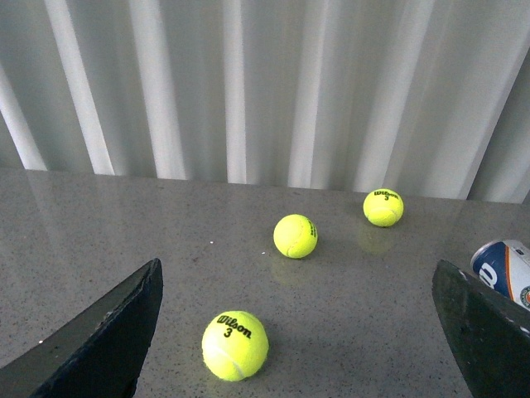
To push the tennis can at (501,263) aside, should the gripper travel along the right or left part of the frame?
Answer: right
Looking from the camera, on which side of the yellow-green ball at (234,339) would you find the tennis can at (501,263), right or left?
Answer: right
